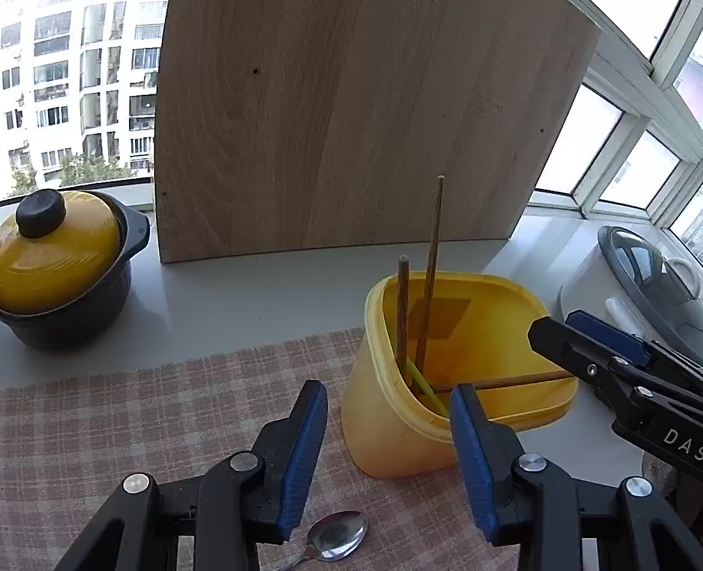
Measured in 3D, the distance from the yellow plastic container seen at (385, 435) to the metal spoon seen at (338, 534) is 9.2 centimeters.
Judging by eye, the spot at (530, 459) is 7.0 centimeters from the camera.
Depth comparison of the spot at (398, 559) and the wooden board seen at (350, 93): the farther is the wooden board seen at (350, 93).
